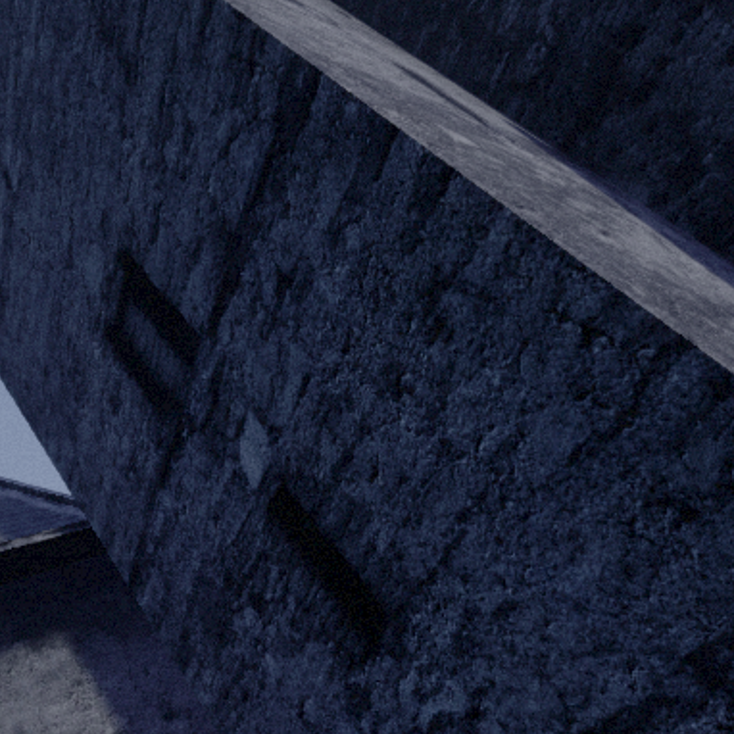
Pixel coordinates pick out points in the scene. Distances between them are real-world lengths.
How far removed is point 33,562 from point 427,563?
11.7 feet

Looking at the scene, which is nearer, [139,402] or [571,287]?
[571,287]

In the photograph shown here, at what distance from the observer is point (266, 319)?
2.79 m

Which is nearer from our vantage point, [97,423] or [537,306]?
[537,306]

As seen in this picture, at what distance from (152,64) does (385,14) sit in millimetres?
2805

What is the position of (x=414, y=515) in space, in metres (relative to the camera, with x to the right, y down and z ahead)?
(0.18, 0.58, 2.29)

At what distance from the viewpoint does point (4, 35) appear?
169 inches

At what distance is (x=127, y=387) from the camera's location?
375 cm

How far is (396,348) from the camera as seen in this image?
2287 mm

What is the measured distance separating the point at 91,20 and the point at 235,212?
150cm

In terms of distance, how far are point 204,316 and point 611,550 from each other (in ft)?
7.18

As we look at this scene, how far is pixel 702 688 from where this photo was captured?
1.58m

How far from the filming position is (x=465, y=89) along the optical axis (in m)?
4.81

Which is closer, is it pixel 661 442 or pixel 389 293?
pixel 661 442

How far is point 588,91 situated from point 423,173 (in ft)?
8.75

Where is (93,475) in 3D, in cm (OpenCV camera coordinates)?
(-186, 77, 424)

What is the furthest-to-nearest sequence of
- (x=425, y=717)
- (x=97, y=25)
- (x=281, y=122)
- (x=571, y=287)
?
(x=97, y=25)
(x=281, y=122)
(x=425, y=717)
(x=571, y=287)

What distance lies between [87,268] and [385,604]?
9.03 ft

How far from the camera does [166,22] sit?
3081mm

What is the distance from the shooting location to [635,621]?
1712 mm

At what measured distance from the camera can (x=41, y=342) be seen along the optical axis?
179 inches

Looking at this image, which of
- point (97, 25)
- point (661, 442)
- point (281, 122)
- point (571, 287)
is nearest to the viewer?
point (661, 442)

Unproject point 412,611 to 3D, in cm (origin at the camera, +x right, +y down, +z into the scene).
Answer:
(18, 99, 233)
